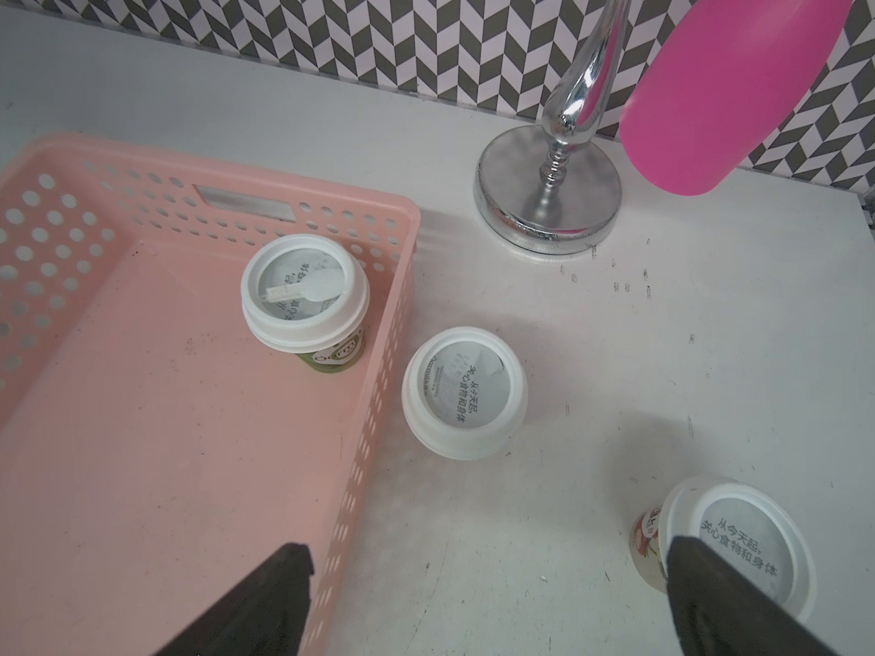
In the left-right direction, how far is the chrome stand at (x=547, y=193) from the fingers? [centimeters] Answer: The lateral offset of the chrome stand at (x=547, y=193) from the gripper fingertips is 7.6 centimeters right.
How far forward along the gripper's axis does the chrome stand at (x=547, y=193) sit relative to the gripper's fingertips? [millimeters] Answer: The approach-axis offset between the TCP and the chrome stand at (x=547, y=193) is 317 millimeters.
